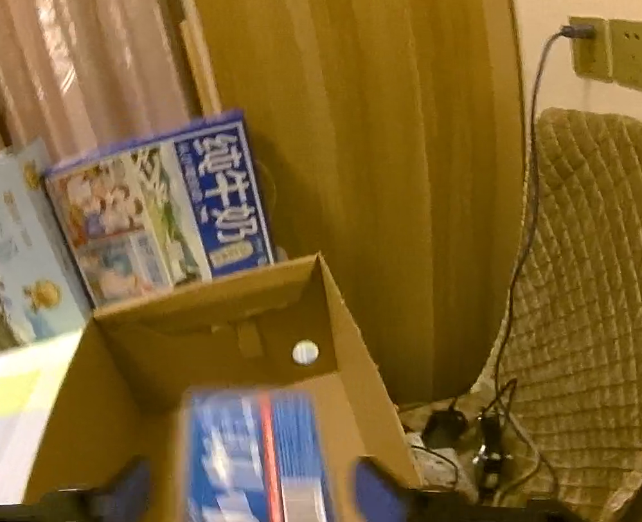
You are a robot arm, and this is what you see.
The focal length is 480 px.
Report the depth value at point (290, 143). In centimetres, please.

70.3 cm

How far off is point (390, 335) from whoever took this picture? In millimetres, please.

886 mm

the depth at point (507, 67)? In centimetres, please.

73.1 cm

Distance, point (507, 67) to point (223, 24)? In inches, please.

18.1 in

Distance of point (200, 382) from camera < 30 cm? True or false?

False

